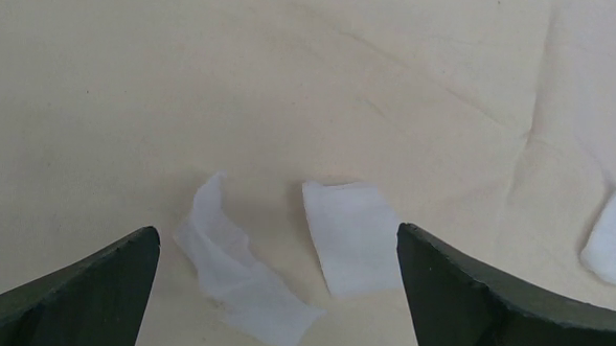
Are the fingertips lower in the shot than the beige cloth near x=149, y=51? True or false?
True
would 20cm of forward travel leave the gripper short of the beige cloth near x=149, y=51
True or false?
False
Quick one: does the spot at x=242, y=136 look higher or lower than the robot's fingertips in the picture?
Higher
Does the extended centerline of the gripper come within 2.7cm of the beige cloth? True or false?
False
